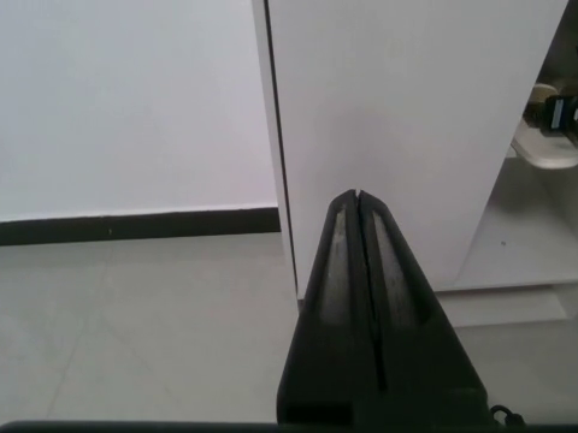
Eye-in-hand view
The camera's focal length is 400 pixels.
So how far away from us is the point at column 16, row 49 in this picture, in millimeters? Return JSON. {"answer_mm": 621}
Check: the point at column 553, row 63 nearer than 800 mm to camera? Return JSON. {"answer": true}
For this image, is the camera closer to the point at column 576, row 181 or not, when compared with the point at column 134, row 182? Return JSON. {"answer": true}
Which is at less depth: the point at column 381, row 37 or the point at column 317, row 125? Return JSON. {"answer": "point at column 381, row 37"}
